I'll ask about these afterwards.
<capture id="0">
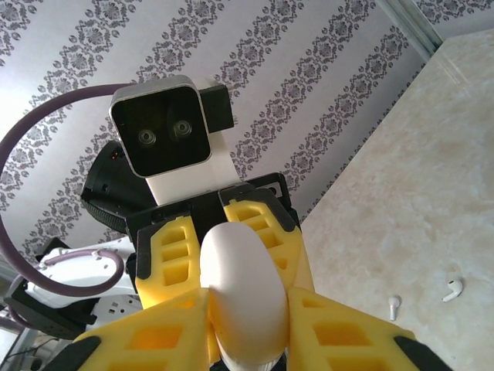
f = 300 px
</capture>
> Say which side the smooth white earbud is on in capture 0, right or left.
right
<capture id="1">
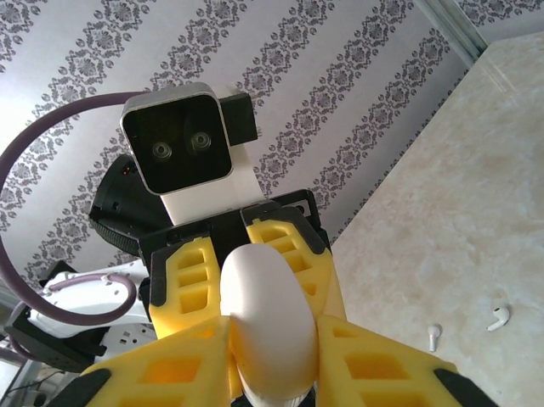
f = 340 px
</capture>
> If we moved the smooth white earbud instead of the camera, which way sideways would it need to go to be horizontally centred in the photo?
left
